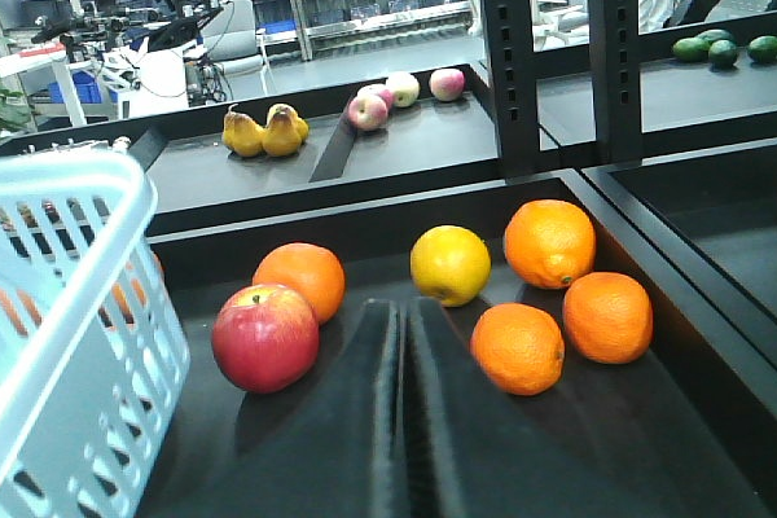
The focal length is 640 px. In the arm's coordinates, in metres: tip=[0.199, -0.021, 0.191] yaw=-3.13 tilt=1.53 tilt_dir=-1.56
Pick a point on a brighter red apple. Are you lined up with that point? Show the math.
Brighter red apple: pixel (267, 338)
Where the gripper would land if lowered straight down: below the image
Offset right in the image ≈ -0.129 m
Offset up in the image ≈ 0.340 m
Image right, in the arm's axes = (cos(yaw), sin(yaw)) = (cos(-3.13), sin(-3.13)) = (-1.000, -0.012)
Image up, in the arm's axes = (-sin(yaw), cos(yaw)) = (0.012, -1.000)
Move = offset right × image right + offset up × image up = -0.129 × (-1.000, -0.012) + 0.340 × (0.012, -1.000) = (0.133, -0.338) m
Target = tip + move = (0.199, -0.021) + (0.133, -0.338) = (0.332, -0.359) m
Distance to move = √(0.133² + (-0.338)²) = 0.363 m
Lined up (within 0.02 m)? 0.363 ≥ 0.02, so no
